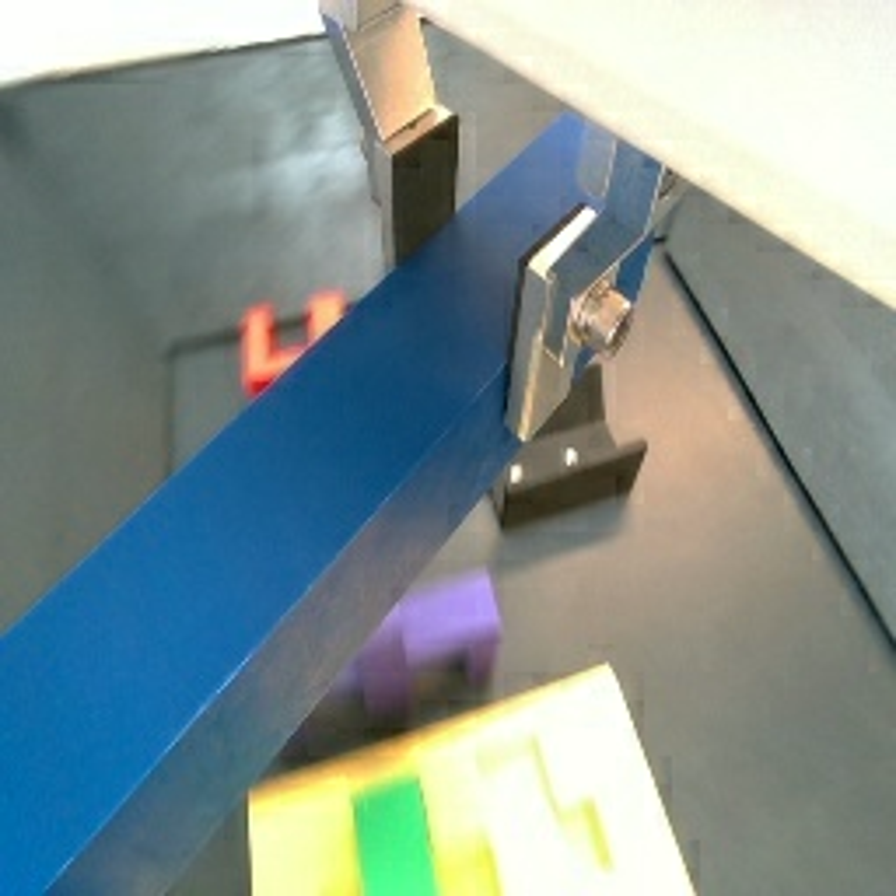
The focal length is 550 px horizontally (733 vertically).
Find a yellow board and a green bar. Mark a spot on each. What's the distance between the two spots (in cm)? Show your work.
Yellow board: at (547, 789), depth ≈ 32.1 cm
Green bar: at (390, 820), depth ≈ 28.6 cm
Gap in the image plane ≈ 9.0 cm
Depth gap = 32.1 - 28.6 = 3.5 cm
Total distance = √(gap in the image plane² + depth gap²) = √(9.0² + 3.5²) = 9.7 cm
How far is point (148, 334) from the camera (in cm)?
53.4
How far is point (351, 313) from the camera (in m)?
0.150
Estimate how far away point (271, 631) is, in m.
0.110
